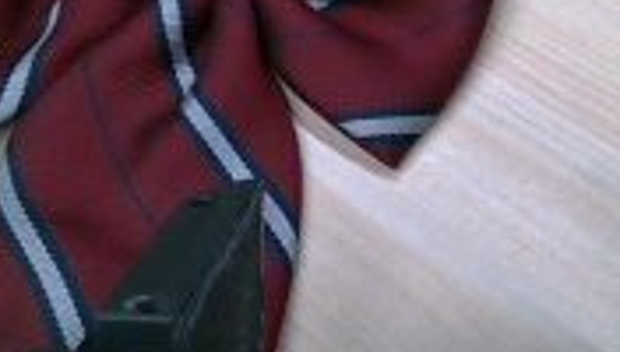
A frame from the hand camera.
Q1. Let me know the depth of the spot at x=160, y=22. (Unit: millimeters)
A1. 159 mm

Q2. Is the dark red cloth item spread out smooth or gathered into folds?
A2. It is gathered into folds.

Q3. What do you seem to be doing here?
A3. I seem to be reaching for or handling a striped cloth item on a wooden surface.

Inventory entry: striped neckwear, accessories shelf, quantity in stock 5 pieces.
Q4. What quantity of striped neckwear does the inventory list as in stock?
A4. The inventory lists 5 pieces in stock.

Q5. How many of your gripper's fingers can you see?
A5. Just one.

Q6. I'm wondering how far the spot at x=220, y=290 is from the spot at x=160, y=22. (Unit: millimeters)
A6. 94 mm

